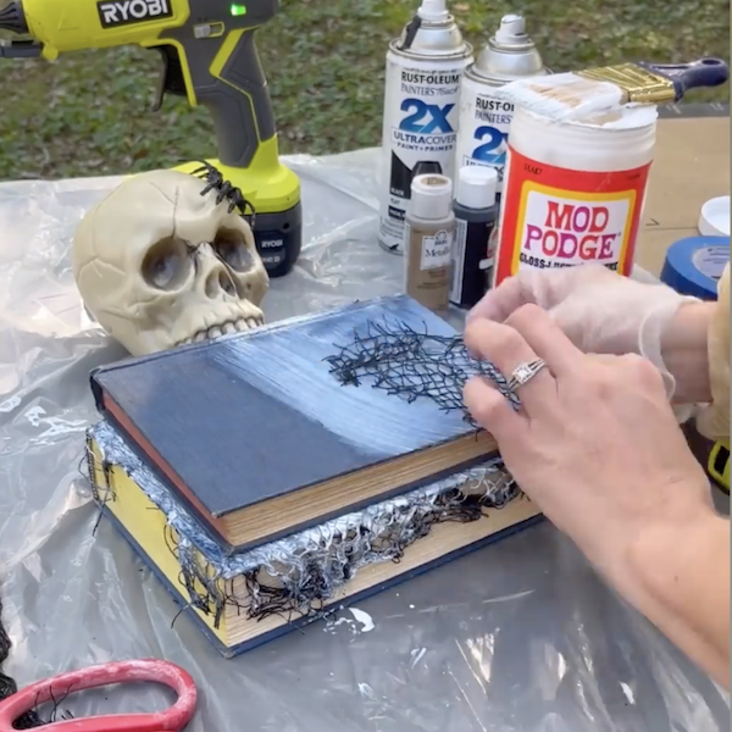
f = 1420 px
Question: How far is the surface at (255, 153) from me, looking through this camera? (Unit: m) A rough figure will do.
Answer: Looks like 1.10 metres.

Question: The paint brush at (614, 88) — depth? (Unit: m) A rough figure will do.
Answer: The depth is 0.90 metres.

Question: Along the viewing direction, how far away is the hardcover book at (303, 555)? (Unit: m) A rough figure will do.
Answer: 0.76 metres.

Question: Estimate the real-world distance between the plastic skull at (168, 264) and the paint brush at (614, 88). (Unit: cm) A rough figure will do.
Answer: Somewhere around 32 centimetres.

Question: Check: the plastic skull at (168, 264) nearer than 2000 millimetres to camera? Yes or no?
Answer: yes

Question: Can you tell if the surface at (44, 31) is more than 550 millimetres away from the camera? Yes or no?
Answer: yes

